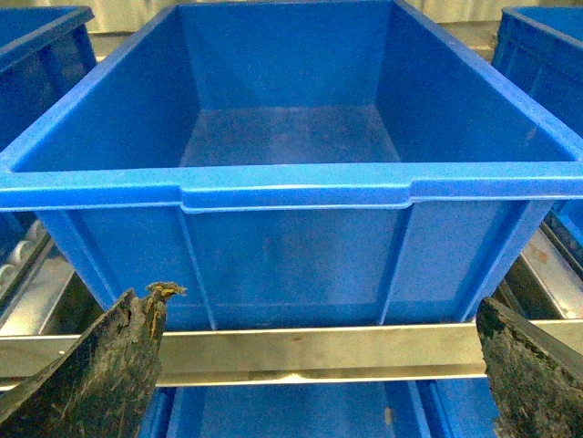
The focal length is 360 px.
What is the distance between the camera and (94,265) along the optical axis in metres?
0.226

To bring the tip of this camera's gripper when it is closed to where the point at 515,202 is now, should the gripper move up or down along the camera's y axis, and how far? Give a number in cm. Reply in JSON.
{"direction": "up", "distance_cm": 3.4}

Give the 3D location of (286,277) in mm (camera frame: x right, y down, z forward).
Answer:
(-3, 37, 248)

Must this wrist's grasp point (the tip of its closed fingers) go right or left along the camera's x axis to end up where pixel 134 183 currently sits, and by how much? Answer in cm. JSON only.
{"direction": "left", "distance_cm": 8.7}

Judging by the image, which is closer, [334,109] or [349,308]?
[349,308]

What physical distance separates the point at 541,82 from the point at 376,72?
0.235m

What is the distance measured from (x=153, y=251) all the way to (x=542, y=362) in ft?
0.674

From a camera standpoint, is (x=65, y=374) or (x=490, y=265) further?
(x=490, y=265)

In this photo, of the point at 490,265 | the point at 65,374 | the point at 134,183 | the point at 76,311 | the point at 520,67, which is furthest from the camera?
the point at 520,67

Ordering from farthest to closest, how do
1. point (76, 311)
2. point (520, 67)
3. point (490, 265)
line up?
point (520, 67), point (76, 311), point (490, 265)

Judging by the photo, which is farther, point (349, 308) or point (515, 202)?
point (349, 308)

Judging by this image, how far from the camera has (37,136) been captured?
0.223m

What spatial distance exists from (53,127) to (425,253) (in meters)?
0.255

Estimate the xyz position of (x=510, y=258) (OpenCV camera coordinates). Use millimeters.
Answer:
(146, 24, 240)

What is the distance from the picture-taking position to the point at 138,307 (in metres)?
0.089

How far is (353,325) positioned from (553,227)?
260 millimetres

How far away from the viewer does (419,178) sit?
0.181 meters

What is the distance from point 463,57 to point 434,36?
7.9cm

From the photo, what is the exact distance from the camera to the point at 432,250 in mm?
232

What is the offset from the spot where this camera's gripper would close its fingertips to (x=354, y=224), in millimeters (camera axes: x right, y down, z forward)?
(29, -21, 112)

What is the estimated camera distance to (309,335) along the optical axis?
0.898ft

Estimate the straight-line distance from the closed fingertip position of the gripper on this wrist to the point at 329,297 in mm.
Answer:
170

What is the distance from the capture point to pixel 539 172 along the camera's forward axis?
0.185 metres

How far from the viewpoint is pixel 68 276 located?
334 mm

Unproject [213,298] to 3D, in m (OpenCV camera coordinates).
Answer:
(-0.056, 0.055, 0.262)

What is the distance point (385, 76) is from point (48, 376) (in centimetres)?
59.3

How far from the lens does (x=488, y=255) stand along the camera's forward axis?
235 millimetres
